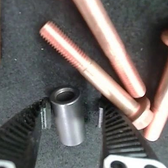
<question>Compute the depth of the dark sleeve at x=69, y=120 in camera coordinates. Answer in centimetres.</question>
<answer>12.2 centimetres</answer>
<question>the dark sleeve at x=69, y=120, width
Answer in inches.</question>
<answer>0.8 inches</answer>
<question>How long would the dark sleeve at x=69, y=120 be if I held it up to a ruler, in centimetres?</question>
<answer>4.0 centimetres</answer>
